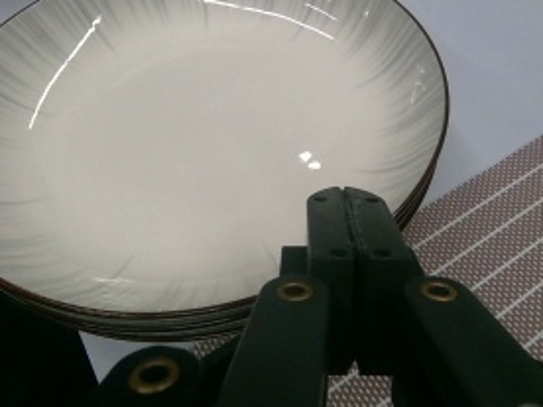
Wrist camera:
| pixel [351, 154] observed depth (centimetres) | 18.5 |
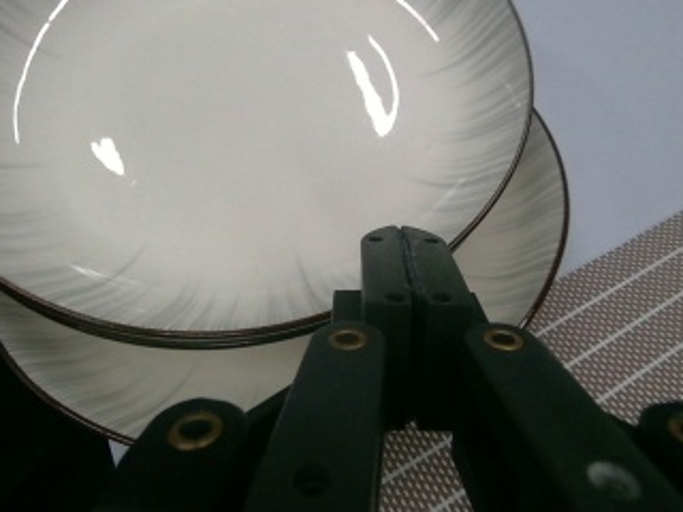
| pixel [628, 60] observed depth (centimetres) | 22.5 |
